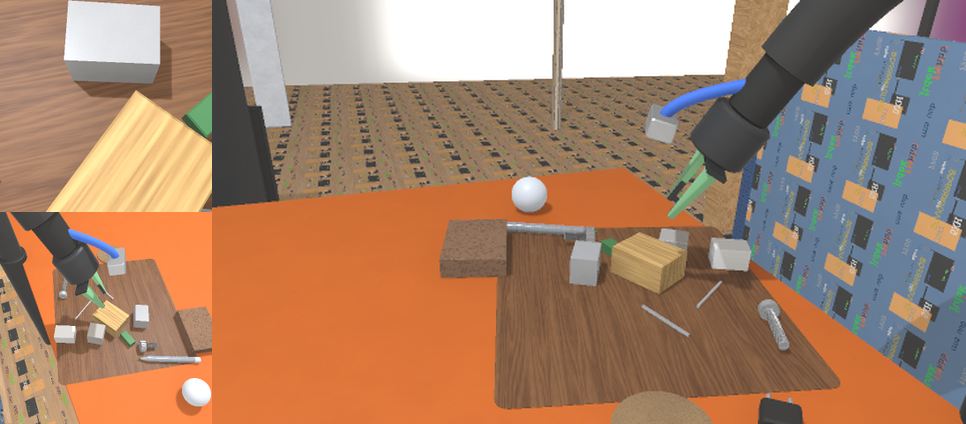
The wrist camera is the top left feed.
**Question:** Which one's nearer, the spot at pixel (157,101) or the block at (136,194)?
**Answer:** block at (136,194)

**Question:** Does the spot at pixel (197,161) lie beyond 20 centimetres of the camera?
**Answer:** No.

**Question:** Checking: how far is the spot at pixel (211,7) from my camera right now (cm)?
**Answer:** 20.9

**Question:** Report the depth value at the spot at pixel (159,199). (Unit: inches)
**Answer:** 5.7

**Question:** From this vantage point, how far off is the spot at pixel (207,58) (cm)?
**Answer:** 20.1

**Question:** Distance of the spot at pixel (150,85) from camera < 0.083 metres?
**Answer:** No.

